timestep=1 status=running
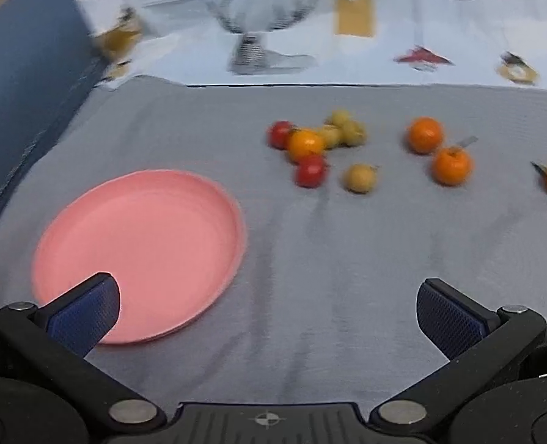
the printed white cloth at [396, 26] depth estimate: 62.4 centimetres
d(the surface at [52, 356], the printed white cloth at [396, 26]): 67.4 centimetres
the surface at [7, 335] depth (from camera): 7.6 centimetres
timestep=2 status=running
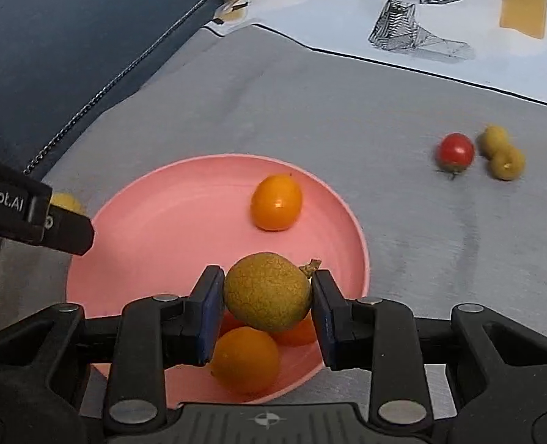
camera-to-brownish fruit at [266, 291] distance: 12.6 centimetres
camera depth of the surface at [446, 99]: 40.8 centimetres
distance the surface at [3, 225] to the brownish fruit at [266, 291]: 7.6 centimetres
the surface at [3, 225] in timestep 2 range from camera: 11.1 centimetres
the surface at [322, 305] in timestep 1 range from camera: 35.7 centimetres
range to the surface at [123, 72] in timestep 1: 65.5 centimetres
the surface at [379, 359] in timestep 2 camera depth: 7.6 centimetres
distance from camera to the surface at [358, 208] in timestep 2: 34.0 centimetres
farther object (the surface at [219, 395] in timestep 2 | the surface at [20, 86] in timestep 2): the surface at [20, 86] in timestep 2
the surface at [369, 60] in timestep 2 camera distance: 46.0 centimetres
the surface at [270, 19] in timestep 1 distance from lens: 65.6 centimetres
